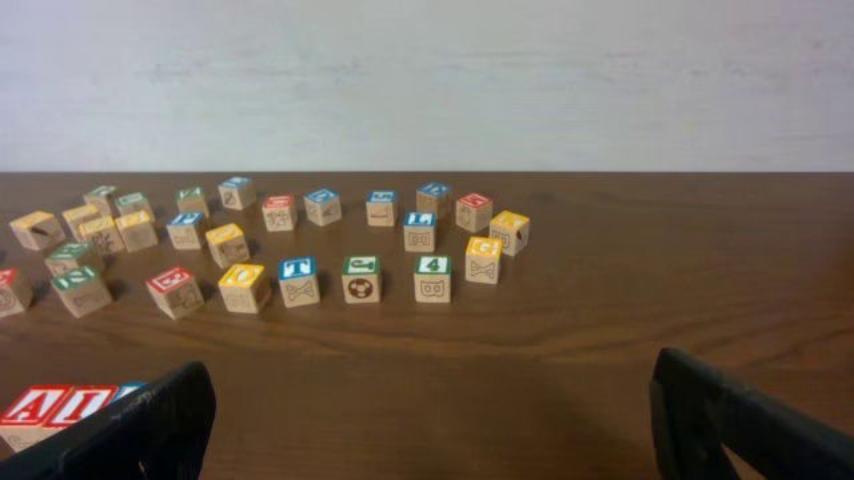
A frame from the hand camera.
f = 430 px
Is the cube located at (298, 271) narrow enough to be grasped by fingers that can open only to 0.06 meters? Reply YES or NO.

YES

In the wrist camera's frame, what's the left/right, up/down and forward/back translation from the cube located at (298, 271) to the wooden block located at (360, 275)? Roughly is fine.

right 0.05 meters, then down 0.00 meters, then back 0.00 meters

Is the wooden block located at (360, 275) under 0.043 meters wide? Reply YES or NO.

YES

